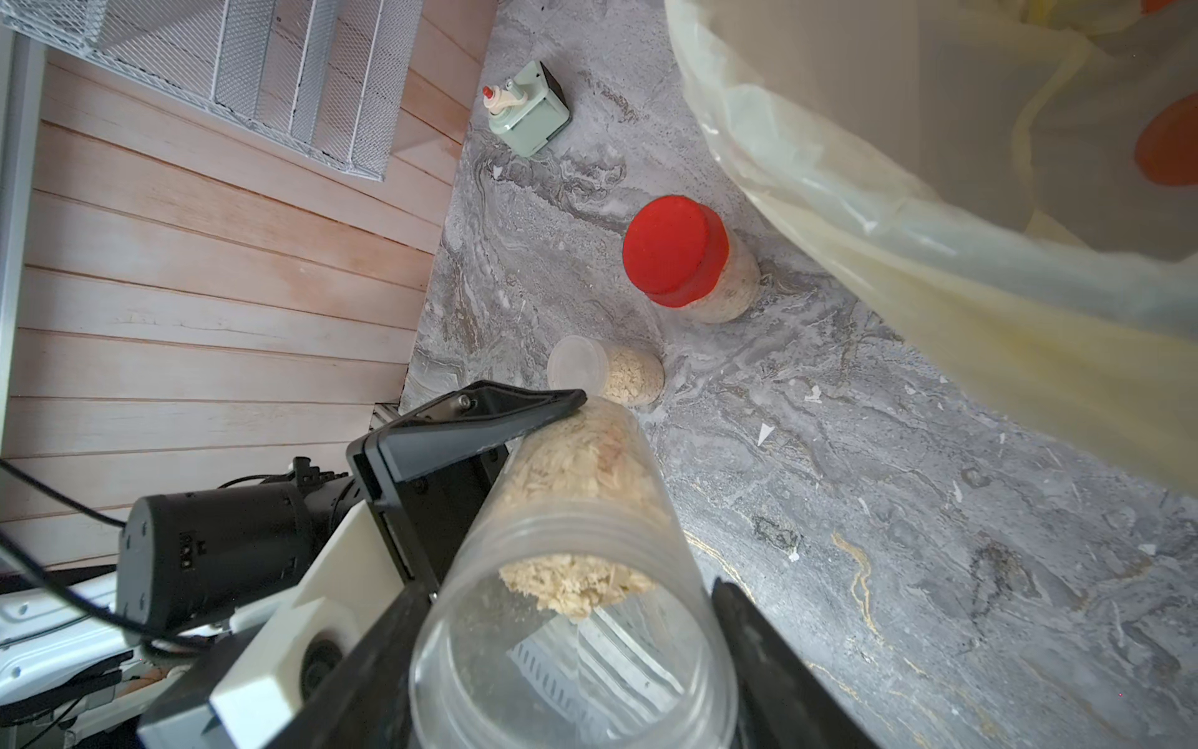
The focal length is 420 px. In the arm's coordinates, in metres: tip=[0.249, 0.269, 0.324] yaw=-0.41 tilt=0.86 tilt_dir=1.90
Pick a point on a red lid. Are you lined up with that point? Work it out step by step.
Red lid: at (676, 238)
Where the gripper would land if lowered straight down: (815, 480)
Error right in the image ~ -0.053 m
Error up in the image ~ 0.157 m
Image right, in the arm's axes = (cos(yaw), sin(yaw)) = (cos(-0.41), sin(-0.41)) = (0.917, -0.399)
Image up, in the arm's axes = (-sin(yaw), cos(yaw)) = (0.399, 0.917)
Move = error right * image right + error up * image up = -0.053 * (0.917, -0.399) + 0.157 * (0.399, 0.917) = (0.014, 0.165) m
Target = tip + move = (0.249, 0.269) + (0.014, 0.165) = (0.263, 0.434) m
Length of the move = sqrt(0.014**2 + 0.165**2) = 0.166 m
Lined up (within 0.02 m)? 0.166 >= 0.02, so no
